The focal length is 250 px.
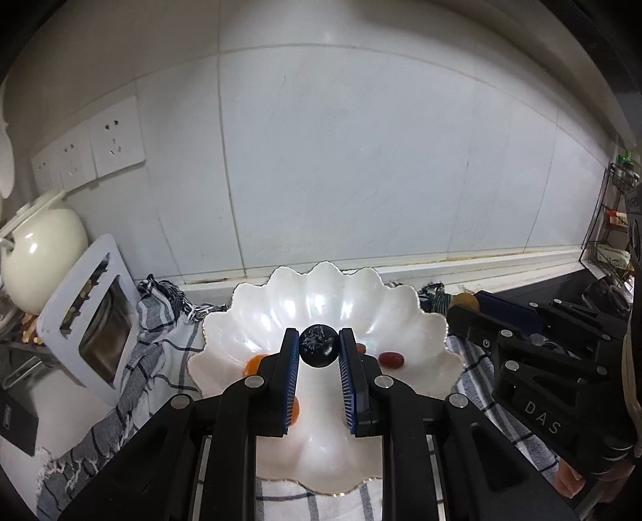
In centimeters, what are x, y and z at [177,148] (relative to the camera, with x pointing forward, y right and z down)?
(23.3, -16.8, -14.8)

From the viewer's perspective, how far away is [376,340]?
312 millimetres

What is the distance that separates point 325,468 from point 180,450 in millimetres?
191

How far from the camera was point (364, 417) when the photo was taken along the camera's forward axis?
2.64 inches

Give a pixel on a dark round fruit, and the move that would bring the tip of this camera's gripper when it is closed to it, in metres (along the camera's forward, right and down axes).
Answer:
(319, 352), offset (-0.015, 0.001, 0.004)

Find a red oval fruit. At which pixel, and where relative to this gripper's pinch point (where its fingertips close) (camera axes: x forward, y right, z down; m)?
[390, 360], offset (0.146, 0.088, 0.072)

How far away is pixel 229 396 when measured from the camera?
70 millimetres

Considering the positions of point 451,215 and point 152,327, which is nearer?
point 152,327

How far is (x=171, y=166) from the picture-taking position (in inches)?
9.63

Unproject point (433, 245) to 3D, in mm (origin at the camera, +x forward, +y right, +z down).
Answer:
(380, 193, -44)

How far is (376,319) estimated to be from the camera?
0.329m

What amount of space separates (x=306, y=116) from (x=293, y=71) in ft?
0.192

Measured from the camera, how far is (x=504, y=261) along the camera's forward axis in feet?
1.352

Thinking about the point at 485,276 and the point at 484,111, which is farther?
the point at 485,276

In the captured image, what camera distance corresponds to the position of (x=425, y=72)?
210 mm

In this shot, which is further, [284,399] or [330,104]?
[330,104]

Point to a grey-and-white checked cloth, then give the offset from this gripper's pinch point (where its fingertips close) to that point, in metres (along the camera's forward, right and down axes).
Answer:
[157, 329], offset (0.161, -0.230, 0.047)

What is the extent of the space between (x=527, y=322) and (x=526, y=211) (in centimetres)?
41.6

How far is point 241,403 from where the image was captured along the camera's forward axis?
0.067m

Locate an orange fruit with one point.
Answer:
(255, 364)

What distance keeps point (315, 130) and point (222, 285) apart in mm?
253
